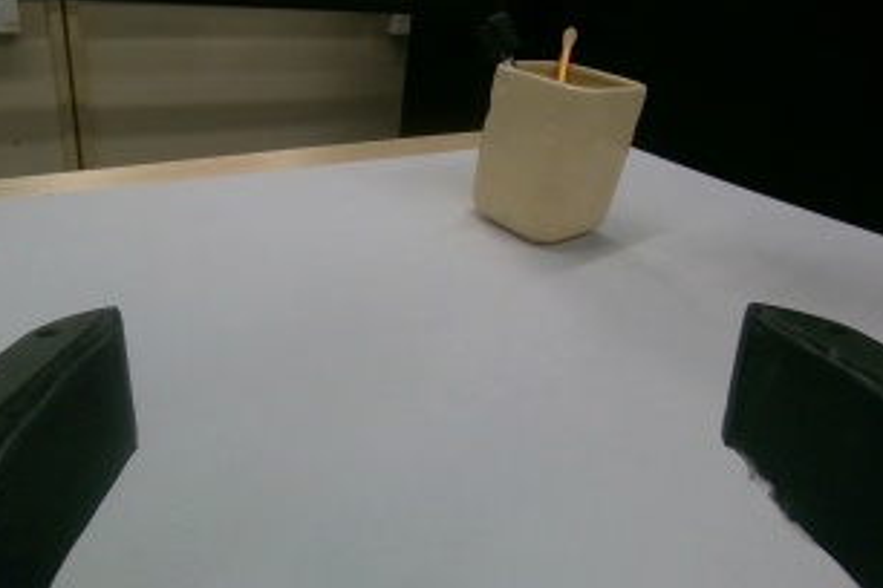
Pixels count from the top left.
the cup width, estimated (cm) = 9
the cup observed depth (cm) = 40
